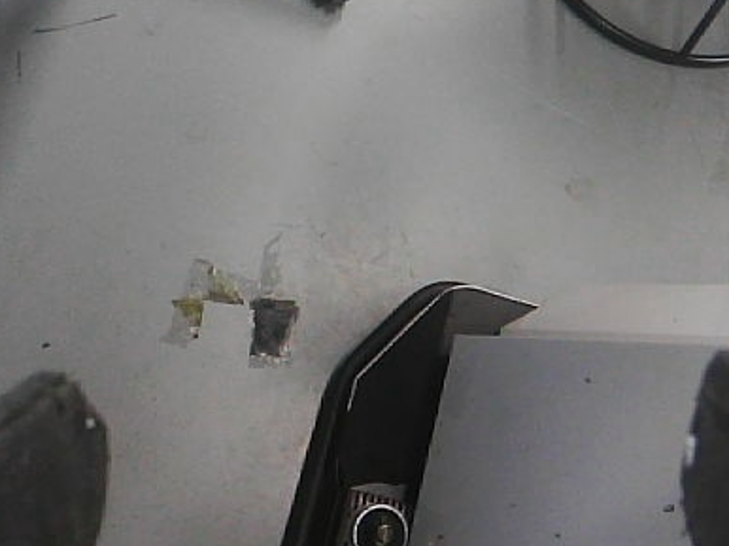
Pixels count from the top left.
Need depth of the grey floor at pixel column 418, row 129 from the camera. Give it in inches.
43.1in
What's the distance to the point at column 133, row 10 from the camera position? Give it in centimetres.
104.6cm
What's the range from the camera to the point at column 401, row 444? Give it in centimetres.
96.2cm
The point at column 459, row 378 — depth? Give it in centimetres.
93.7cm
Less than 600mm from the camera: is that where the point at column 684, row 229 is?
no
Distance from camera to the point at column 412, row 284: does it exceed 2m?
no
